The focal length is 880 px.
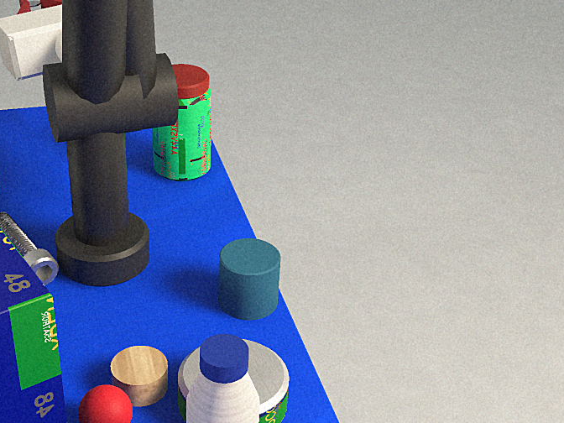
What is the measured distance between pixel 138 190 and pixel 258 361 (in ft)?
1.061

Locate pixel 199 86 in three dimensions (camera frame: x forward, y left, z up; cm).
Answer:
(90.2, 8.5, 12.9)

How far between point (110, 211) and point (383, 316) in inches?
59.91

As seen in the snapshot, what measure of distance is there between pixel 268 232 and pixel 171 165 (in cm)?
156.0

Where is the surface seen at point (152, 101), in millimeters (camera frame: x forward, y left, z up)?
(759, 112, 95)

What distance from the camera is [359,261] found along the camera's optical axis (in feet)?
7.903

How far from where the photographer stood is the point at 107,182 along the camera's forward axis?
29.94 inches

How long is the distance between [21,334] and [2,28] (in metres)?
0.451

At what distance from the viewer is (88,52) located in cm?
66.3

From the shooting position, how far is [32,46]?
34.26 inches

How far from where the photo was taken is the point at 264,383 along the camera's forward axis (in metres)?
0.663

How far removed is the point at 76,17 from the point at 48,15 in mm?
282

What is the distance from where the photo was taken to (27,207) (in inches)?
35.49

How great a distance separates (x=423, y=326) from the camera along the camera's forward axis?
2.200 metres

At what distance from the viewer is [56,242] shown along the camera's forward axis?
80.1cm

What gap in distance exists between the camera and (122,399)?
64.1 centimetres

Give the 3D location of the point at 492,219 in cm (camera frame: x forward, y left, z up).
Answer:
(261.9, -61.7, -2.3)
